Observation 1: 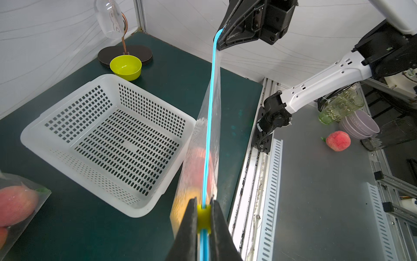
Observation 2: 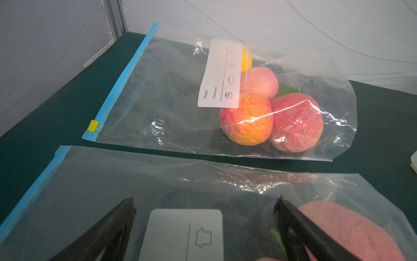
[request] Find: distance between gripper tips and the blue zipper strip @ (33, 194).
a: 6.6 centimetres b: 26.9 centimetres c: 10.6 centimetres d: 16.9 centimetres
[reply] d
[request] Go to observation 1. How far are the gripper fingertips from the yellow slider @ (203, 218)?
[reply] 1.1 centimetres.
